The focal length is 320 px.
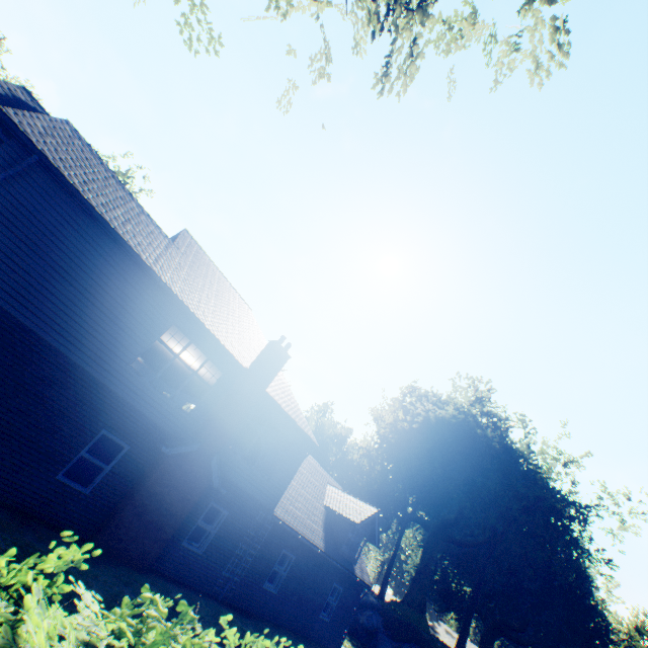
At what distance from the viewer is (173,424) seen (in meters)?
11.3

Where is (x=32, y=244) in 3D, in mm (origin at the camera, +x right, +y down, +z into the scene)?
(-7791, -2127, 8672)

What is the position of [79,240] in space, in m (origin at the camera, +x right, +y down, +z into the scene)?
(-7.08, -2.42, 9.38)

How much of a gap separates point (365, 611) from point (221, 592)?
21971mm

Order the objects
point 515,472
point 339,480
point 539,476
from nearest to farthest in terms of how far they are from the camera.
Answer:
point 539,476
point 515,472
point 339,480

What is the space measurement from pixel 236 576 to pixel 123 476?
267 inches

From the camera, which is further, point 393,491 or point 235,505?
point 393,491

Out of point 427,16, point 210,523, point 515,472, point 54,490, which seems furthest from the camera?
point 515,472

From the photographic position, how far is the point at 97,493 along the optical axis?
9.80 m

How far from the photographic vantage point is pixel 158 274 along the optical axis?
10664 mm

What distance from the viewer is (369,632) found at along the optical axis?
25953 mm

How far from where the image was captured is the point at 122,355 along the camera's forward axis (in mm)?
10188

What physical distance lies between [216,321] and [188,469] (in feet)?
17.9

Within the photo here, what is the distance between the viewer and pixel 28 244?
8.61 m

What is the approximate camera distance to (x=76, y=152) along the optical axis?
408 inches

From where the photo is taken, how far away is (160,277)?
10.7 metres

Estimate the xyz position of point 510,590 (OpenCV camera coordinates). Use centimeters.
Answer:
(2602, 3716, 4512)

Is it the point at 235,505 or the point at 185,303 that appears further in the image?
the point at 235,505

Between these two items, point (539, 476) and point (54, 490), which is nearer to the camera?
point (54, 490)

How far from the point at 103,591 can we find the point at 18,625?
7531mm

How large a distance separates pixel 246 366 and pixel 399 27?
36.8 feet

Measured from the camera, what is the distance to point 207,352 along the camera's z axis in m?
12.1

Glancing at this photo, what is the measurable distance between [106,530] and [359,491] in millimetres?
47983
